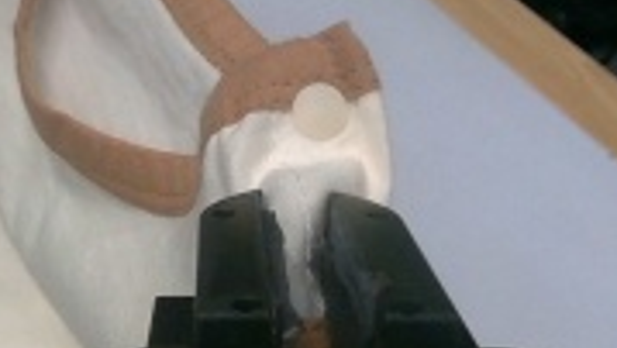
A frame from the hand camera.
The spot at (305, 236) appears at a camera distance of 4.3 inches.
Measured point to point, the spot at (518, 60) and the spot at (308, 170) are 17.0 inches apart.
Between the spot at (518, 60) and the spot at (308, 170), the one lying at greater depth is the spot at (518, 60).
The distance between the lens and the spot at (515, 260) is 13.8 inches.
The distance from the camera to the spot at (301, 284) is 4.1 inches.
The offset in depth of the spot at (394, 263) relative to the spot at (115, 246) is -2.9 inches.
